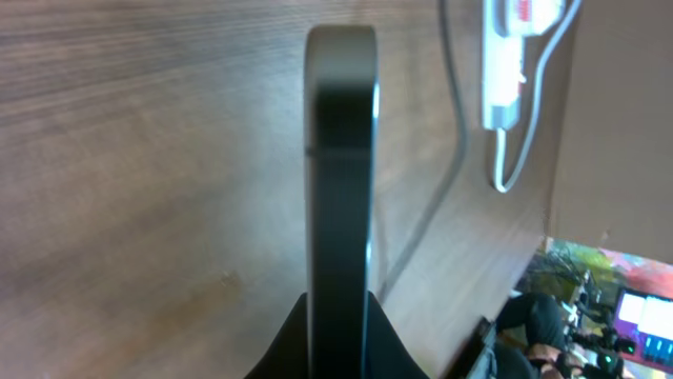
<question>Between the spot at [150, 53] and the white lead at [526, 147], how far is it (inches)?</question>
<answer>Around 21.7 in.</answer>
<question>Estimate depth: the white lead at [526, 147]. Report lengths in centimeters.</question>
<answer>Around 53.9 cm.</answer>
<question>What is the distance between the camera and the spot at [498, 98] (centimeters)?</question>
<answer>Around 36.9 cm.</answer>
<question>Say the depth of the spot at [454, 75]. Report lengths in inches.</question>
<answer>Around 12.7 in.</answer>
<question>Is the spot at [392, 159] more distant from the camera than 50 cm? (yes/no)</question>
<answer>No.</answer>
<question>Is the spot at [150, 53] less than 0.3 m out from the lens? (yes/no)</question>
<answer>Yes.</answer>
